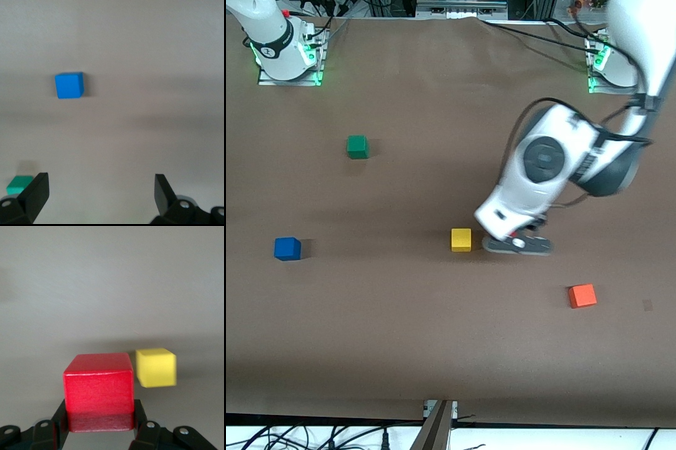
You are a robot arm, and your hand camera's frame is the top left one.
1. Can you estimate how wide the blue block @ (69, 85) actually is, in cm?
6.3 cm
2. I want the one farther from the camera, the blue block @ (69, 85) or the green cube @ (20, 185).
The green cube
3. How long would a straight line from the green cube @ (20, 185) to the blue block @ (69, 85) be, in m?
0.322 m
